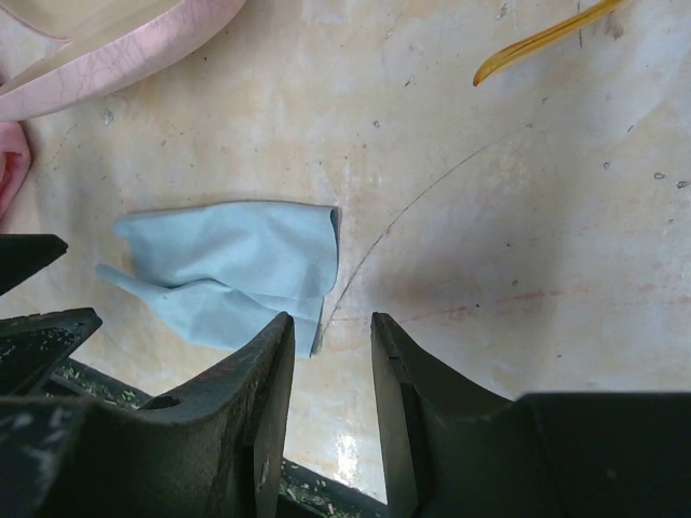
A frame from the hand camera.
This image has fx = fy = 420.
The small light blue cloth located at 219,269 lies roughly 7.8 centimetres from the fingertips.
